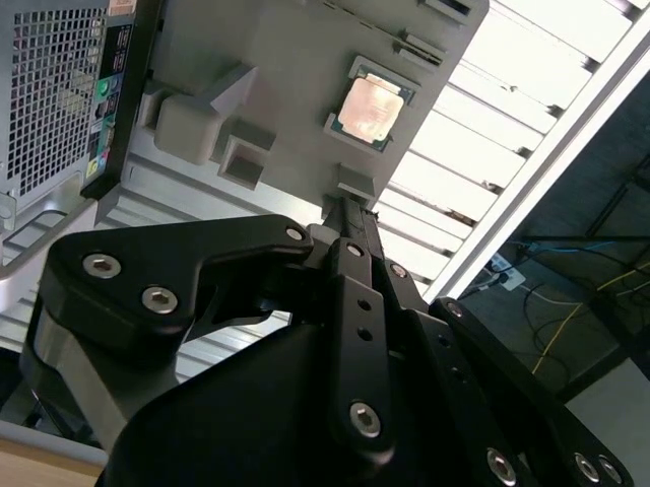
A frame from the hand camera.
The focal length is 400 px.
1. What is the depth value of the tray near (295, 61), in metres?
Around 0.313 m.
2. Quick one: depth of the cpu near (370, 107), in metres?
0.314 m, roughly.
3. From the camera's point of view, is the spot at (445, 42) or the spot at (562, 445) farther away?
the spot at (445, 42)
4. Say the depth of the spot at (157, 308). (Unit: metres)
Approximately 0.069 m.
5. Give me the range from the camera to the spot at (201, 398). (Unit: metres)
That's 0.062 m.
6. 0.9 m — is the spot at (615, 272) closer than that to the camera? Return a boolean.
false
